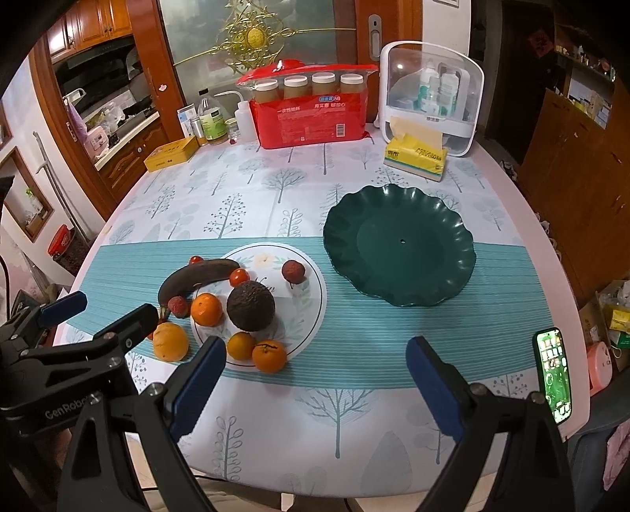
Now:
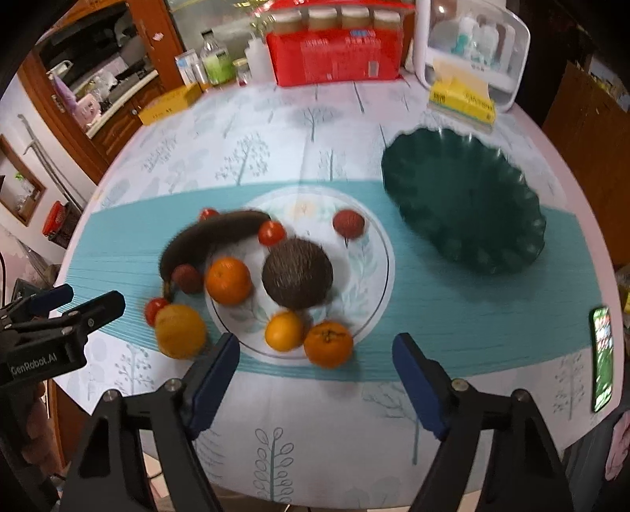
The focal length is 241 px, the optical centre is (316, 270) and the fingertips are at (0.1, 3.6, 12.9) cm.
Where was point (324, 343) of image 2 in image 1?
[262, 353]
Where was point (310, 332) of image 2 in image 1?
[256, 346]
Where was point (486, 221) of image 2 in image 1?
[413, 264]
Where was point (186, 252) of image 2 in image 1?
[178, 287]
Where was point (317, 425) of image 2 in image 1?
[260, 416]
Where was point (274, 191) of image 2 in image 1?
[245, 245]
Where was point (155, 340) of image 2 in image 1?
[151, 349]
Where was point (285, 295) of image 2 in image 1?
[240, 319]
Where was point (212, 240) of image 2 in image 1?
[197, 280]
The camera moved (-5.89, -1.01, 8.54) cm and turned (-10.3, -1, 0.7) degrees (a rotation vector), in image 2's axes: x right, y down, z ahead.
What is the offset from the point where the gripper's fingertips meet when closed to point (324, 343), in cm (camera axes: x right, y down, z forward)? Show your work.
Match in image 1: (262, 353)
Lens distortion: small
With the camera's turn undone = (262, 353) rotated by (10.3, 1, -0.7) degrees = (269, 307)
Disparity in x = 269 - 324 = -55 px
Pixels from centre = 269 - 316 = -47 px
Depth = (focal length · move right - pixels from centre · move ahead) / disparity = (241 · (-5.89) - (-47) · 8.54) / (-55) = (-1419.49 - (-401.38)) / (-55) = -1018.11 / (-55) = 18.5 cm
Right of the camera ≈ 0.6 cm
Down from the camera ≈ 5.8 cm
Offset = (right, down, depth) - fingertips = (0.6, 5.8, 18.5) - (0.1, 3.6, 12.9) = (0.5, 2.2, 5.6) cm
Is that point where the fingertips would close? no
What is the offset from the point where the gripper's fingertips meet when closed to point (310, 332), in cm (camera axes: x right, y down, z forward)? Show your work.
Match in image 1: (256, 346)
Lens distortion: too large to triangulate
Depth by eye ≈ 18.6 cm
Right of the camera = (x - centre x) · depth / focal length = (310 - 316) · 18.6 / 241 = -0.5 cm
Down from the camera = (y - centre y) · depth / focal length = (332 - 270) · 18.6 / 241 = 4.8 cm
Offset = (right, down, depth) - fingertips = (-0.5, 4.8, 18.6) - (0.1, 3.6, 12.9) = (-0.6, 1.2, 5.7) cm
Is that point where the fingertips would close? no
